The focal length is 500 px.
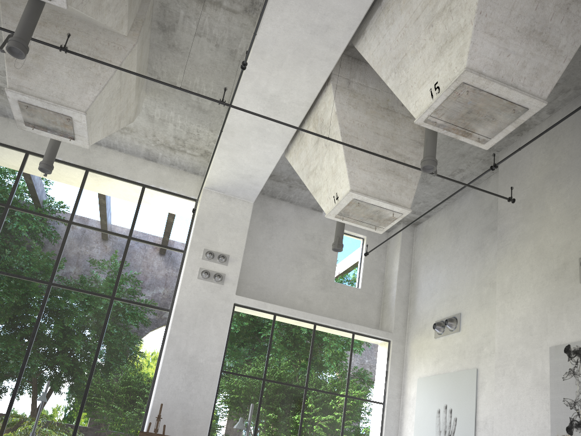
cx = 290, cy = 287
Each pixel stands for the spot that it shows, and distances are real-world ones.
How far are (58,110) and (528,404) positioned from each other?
9.03m

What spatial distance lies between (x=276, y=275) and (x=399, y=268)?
3.65 meters

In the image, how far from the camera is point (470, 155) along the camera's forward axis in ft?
37.8

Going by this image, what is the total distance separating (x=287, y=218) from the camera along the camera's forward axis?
14775 mm

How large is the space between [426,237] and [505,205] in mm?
3882

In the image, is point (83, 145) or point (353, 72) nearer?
point (83, 145)

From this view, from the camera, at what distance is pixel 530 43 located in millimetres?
5814

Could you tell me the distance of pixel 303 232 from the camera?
48.6 ft

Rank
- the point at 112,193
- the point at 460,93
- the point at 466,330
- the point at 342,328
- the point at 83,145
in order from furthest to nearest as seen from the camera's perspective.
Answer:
the point at 112,193 → the point at 342,328 → the point at 466,330 → the point at 83,145 → the point at 460,93

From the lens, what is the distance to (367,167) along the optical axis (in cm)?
871

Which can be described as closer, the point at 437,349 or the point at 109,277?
the point at 437,349

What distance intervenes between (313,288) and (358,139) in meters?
6.24

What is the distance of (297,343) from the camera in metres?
33.0

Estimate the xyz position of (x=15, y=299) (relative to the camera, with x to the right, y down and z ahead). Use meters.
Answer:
(-12.17, 0.53, 22.01)

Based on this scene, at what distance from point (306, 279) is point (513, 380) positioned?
22.1 feet

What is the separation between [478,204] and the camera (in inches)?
486

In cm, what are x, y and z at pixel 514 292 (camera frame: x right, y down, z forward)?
(434, 9, 966)

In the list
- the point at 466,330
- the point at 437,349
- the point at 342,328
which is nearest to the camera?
the point at 466,330

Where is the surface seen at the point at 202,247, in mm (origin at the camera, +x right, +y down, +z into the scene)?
(-2264, -1036, 12870)

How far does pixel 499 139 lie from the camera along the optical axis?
6.82m

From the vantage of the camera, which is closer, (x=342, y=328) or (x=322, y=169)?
(x=322, y=169)

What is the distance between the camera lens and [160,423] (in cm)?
1143

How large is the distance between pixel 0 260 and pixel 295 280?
703 inches
